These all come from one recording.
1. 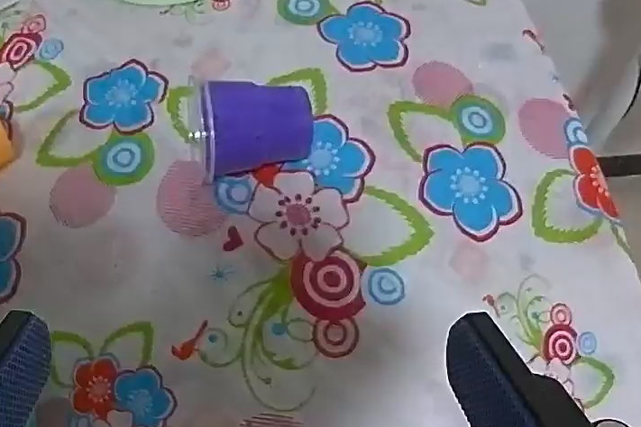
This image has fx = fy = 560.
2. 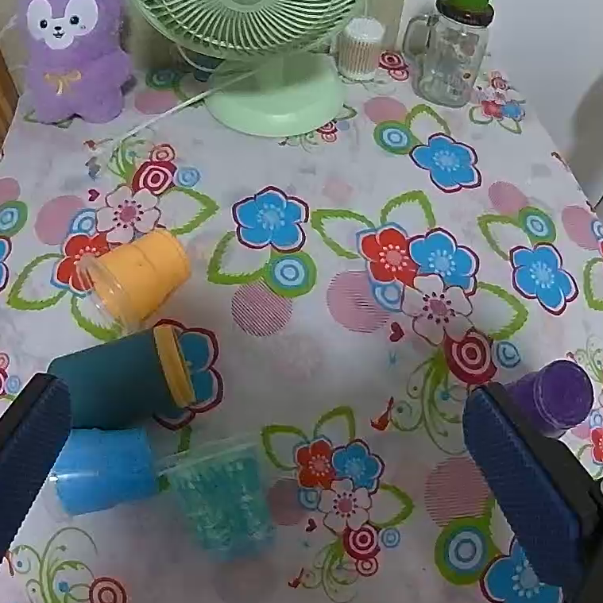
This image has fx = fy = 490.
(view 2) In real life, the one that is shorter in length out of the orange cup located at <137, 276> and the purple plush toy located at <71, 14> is the orange cup.
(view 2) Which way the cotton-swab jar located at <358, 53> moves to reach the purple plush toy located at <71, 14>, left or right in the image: left.
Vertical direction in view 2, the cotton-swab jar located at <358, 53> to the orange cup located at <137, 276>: down.
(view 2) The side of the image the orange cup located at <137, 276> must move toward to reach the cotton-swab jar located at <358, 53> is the right.
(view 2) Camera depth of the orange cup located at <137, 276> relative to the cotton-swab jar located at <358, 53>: closer.
